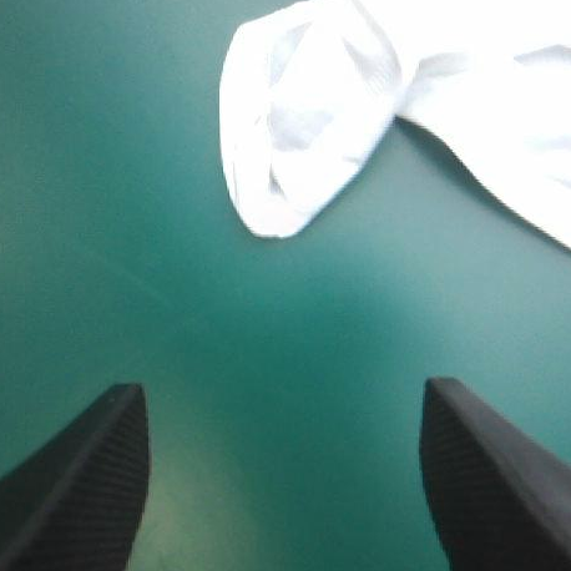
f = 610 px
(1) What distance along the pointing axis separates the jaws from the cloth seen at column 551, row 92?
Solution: 152 mm.
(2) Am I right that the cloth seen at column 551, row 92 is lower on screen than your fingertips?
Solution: No.
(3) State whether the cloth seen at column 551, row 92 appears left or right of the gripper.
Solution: Right.
